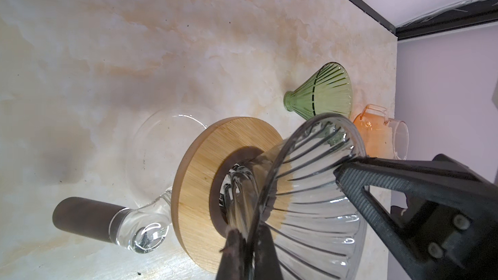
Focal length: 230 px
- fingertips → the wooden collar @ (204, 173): 0.05 meters
